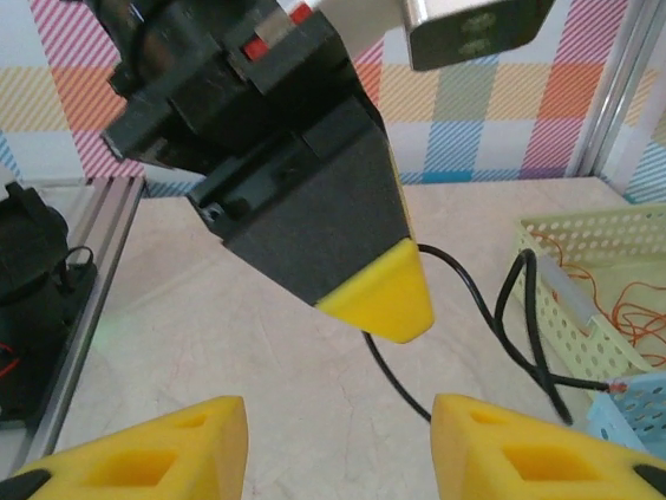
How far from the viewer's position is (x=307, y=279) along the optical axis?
0.451 feet

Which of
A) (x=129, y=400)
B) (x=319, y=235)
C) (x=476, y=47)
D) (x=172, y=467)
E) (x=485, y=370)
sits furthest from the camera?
(x=485, y=370)

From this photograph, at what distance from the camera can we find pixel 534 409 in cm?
39.5

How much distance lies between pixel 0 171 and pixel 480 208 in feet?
1.81

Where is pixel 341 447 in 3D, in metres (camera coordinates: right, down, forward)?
(0.007, 0.154, 0.363)

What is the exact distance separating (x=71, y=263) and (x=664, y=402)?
1.862 feet

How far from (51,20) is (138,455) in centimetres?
64.4

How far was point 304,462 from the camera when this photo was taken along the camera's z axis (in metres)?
0.35

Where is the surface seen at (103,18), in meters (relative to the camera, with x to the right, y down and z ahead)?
(-0.076, -0.077, 0.152)

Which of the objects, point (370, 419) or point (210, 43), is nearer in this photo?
point (210, 43)

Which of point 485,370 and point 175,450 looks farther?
point 485,370

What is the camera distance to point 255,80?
113mm

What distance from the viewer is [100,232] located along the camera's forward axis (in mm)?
574

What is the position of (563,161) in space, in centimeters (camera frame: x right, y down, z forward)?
(39.8, -15.3, 79.3)

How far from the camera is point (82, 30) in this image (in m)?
0.56

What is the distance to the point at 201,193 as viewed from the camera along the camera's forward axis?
14.4 centimetres

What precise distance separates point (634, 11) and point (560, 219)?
38.3cm

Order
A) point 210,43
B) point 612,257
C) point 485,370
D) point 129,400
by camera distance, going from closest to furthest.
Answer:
point 210,43 → point 129,400 → point 485,370 → point 612,257

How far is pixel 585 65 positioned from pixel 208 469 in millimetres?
800

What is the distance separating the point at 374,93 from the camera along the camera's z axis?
2.185ft

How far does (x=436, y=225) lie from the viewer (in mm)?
614

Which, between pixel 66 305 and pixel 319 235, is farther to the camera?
pixel 66 305
